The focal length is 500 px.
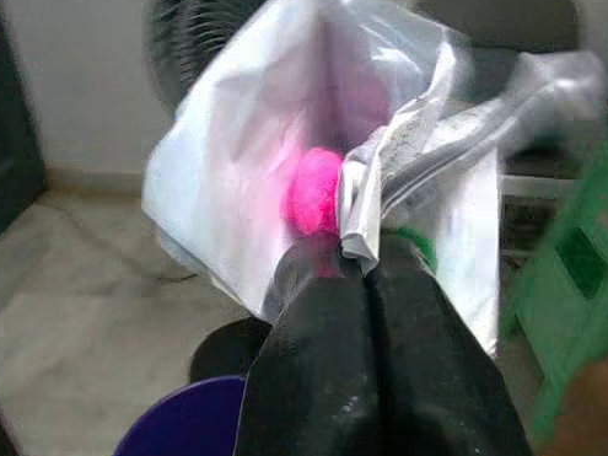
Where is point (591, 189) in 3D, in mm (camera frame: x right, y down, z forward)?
(516, -68, 876)

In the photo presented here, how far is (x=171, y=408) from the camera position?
0.622m

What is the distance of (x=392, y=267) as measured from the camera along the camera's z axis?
7.5cm

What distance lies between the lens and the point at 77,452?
866 mm

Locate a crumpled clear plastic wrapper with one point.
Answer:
(226, 146)

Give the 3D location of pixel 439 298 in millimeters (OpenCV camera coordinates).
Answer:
(19, 10, 68)

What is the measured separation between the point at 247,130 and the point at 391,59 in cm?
3.7

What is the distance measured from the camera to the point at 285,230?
114mm

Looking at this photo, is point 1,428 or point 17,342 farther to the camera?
point 17,342

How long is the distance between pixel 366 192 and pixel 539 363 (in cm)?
102.5

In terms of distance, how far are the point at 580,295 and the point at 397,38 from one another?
2.964 ft

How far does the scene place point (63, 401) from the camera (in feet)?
3.079

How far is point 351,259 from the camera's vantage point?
0.078m

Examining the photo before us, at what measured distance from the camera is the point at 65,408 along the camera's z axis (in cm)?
92.5

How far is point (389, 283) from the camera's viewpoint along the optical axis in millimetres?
71

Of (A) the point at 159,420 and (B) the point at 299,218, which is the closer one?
(B) the point at 299,218

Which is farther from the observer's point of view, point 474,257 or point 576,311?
point 576,311

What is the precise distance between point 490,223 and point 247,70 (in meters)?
0.069
